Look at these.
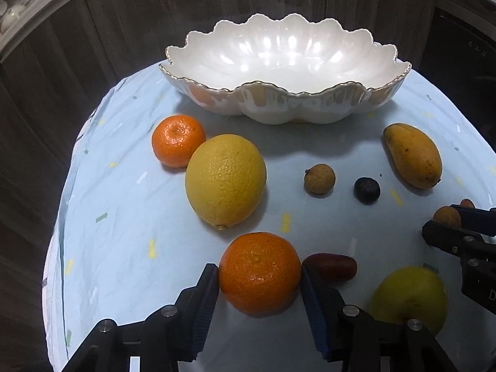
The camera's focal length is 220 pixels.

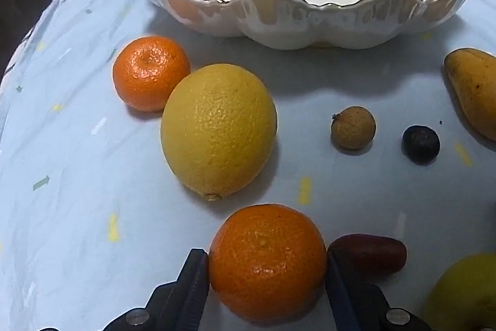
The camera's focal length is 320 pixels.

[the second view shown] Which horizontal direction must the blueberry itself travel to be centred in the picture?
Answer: left
